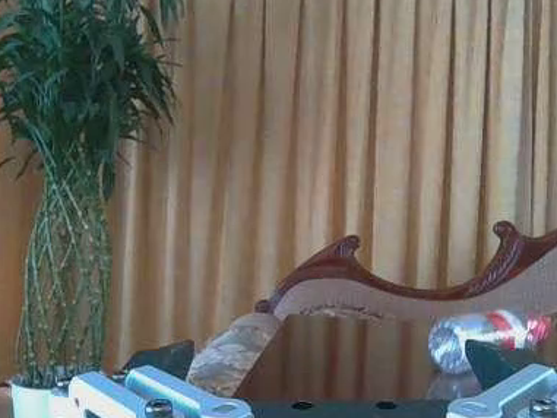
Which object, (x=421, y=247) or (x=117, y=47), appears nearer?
(x=117, y=47)

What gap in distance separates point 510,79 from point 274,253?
132.0cm

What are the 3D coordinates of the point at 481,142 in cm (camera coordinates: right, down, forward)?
(90.7, -29.6, 252.0)

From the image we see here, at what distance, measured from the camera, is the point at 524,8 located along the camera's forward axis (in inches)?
98.68

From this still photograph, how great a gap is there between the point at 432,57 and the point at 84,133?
5.052ft

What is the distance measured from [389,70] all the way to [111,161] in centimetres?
128.9

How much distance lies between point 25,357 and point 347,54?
5.987 feet

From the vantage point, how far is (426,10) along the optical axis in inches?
102.24

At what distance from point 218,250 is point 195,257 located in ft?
0.374

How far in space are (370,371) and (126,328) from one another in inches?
87.68

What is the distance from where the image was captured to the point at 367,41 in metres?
2.621

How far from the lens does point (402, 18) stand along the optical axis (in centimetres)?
260.0

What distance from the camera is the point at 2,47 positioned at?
193.5cm

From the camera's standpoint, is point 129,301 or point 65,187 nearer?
point 65,187

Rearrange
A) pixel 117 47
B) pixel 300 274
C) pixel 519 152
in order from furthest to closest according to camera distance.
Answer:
1. pixel 519 152
2. pixel 300 274
3. pixel 117 47

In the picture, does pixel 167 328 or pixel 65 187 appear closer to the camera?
pixel 65 187

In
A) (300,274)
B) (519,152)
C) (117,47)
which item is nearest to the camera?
(117,47)

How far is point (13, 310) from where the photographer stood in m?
2.775

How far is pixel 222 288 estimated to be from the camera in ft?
8.903

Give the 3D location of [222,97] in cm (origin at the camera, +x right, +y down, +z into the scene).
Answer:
(-25.5, -52.1, 270.0)

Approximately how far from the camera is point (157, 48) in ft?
8.817

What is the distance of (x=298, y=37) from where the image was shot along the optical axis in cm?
266.5

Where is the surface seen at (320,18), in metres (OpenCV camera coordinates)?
(0.199, -0.880, 2.650)
